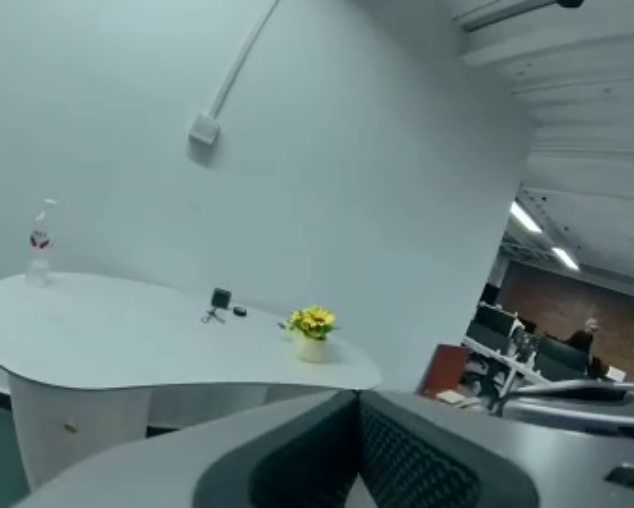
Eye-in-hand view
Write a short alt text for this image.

Yellow flowers, a bottle and a small device on a curved white table in an office, seen past a gripper.

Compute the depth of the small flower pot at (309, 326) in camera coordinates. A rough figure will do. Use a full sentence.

The scene depth at the small flower pot at (309, 326) is 84 centimetres.

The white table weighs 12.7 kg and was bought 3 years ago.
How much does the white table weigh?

The white table weighs 12.7 kg.

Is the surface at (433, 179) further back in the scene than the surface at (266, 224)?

Yes.

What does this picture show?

A tilted view of an office shows a white curved table holding a clear bottle, a small dark device on a stand and a pot of yellow flowers, with desks and a person in the background on the right.

